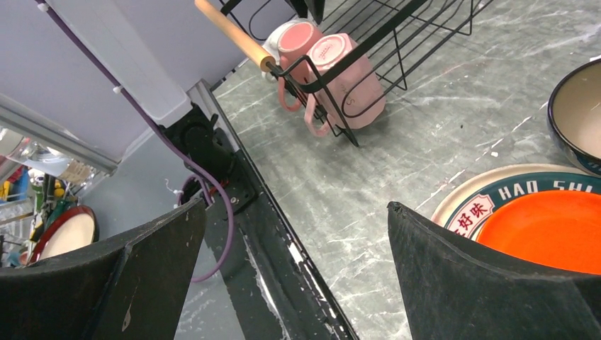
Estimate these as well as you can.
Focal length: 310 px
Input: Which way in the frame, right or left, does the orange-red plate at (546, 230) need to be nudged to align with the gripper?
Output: Left
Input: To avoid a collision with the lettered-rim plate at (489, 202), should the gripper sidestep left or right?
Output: Left
